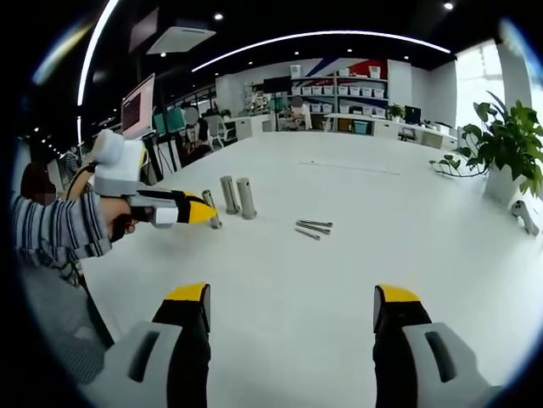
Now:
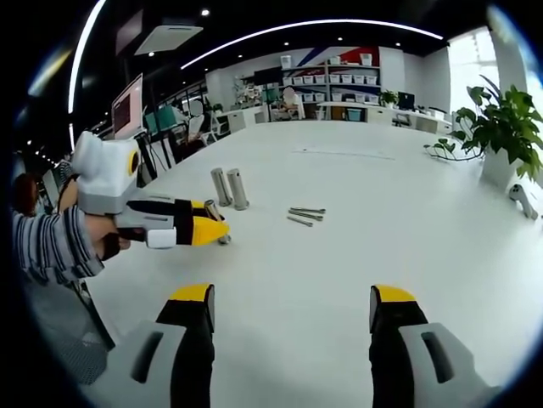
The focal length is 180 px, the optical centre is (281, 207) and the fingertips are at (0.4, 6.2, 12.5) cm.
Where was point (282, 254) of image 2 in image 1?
[288, 265]
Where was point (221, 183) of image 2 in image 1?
[230, 191]
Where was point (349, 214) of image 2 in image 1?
[355, 228]
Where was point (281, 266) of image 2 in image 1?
[286, 277]
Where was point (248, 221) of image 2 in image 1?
[255, 230]
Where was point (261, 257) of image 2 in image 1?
[267, 267]
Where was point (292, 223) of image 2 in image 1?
[299, 235]
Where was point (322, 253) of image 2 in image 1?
[329, 266]
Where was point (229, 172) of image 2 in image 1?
[238, 181]
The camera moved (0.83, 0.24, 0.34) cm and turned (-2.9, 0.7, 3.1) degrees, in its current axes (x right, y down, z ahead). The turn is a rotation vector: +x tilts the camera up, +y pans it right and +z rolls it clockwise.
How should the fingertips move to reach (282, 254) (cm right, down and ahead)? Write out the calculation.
Same point in image 1: (288, 265)
Lens distortion: small
Corrected for the turn = (288, 265) rotated by (2.9, -0.7, -3.1) degrees = (289, 255)
Shift in x = 289 − 282 = 7 px, too small to triangulate
Estimated depth ≈ 20.2 cm
Right of the camera ≈ 0.0 cm
Down from the camera ≈ 5.4 cm
From the fingertips = (right, down, depth) − fingertips = (0.0, 5.4, 20.2) − (0.4, 6.2, 12.5) = (-0.4, -0.8, 7.7) cm
Would closing now pinch that exact spot? no
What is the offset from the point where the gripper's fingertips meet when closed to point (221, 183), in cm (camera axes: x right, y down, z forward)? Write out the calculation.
Same point in image 1: (230, 191)
Lens distortion: small
Corrected for the turn = (230, 191) rotated by (2.9, -0.7, -3.1) degrees = (226, 185)
Shift in x = 226 − 221 = 5 px, too small to triangulate
Estimated depth ≈ 28.4 cm
Right of the camera ≈ -9.9 cm
Down from the camera ≈ -4.1 cm
From the fingertips = (right, down, depth) − fingertips = (-9.9, -4.1, 28.4) − (0.4, 6.2, 12.5) = (-10.3, -10.3, 15.9) cm
Would closing now pinch that exact spot? no
